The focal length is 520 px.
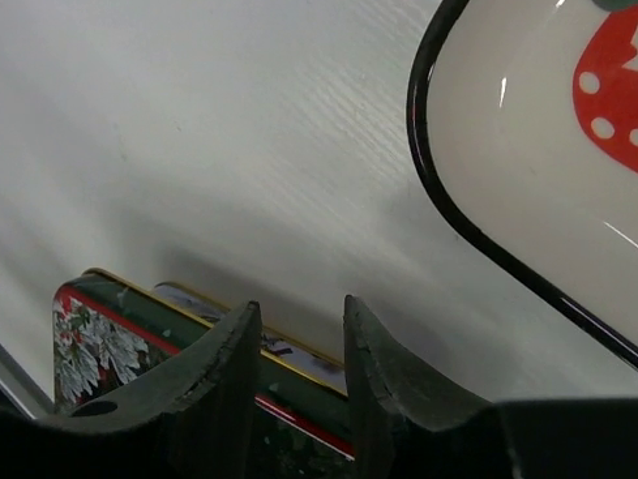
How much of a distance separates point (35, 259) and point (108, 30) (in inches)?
6.17

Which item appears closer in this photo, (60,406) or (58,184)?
(60,406)

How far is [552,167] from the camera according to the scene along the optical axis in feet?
0.463

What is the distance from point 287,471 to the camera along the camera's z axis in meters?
0.160

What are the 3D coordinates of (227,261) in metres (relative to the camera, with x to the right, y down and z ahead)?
(-0.039, 0.010, 0.222)

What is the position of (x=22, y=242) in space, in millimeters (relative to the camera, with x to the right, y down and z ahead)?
(-175, 2, 303)

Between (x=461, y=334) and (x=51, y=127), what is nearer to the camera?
(x=461, y=334)

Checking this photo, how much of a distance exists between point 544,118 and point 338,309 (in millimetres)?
102

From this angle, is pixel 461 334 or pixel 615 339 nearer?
pixel 615 339

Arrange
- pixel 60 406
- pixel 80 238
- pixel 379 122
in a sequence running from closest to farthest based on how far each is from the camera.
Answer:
pixel 379 122 < pixel 60 406 < pixel 80 238

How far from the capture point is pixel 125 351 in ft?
0.604

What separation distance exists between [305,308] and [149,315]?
6.1cm

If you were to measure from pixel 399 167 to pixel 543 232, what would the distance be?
4.8 cm

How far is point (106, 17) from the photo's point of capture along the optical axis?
20.7 centimetres

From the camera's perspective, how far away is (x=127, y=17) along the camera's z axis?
20.2 centimetres

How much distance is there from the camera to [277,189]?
0.194 meters

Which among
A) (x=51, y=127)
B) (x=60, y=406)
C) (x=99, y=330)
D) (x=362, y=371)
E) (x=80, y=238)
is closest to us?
(x=362, y=371)

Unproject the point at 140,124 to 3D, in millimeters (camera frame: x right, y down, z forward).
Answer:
(-76, -49, 219)

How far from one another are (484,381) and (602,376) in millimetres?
37

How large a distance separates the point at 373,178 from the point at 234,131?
0.059m

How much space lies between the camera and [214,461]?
84 millimetres

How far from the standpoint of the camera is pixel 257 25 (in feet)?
0.571

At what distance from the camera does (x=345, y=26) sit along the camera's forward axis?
0.522 ft
